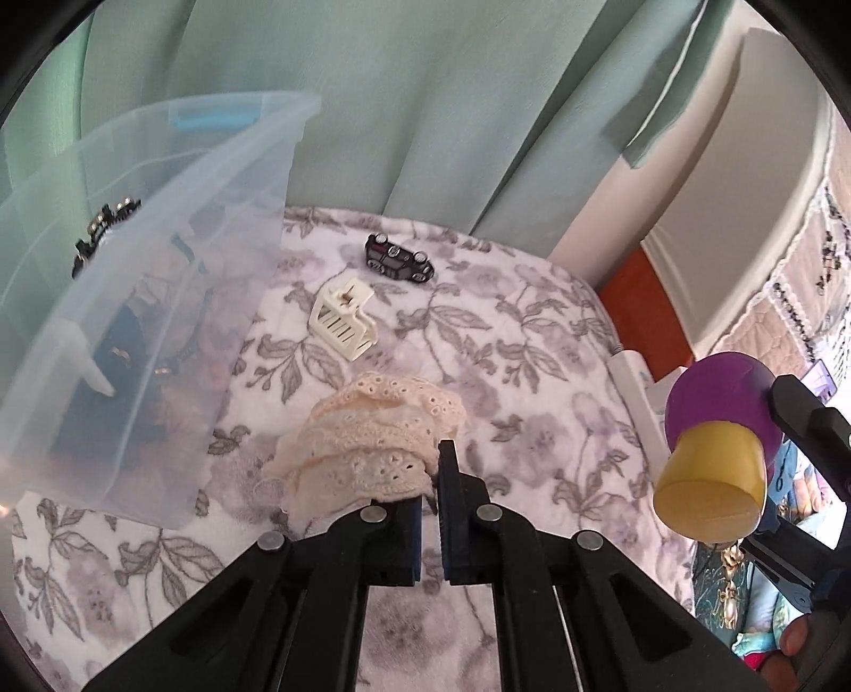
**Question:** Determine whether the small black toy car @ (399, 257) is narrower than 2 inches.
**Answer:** Yes.

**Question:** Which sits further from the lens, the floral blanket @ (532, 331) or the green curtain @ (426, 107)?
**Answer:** The floral blanket.

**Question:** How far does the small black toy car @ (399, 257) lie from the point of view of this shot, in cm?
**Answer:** About 28.8 centimetres.

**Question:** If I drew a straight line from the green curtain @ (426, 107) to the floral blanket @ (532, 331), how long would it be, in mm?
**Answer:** About 244 millimetres.

